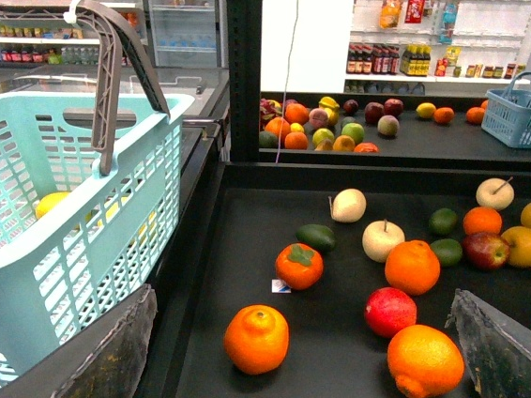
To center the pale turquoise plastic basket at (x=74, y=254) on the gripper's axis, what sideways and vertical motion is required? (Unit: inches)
left by 6 inches; down by 4 inches
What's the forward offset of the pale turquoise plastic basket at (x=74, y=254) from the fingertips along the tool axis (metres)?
~0.16 metres
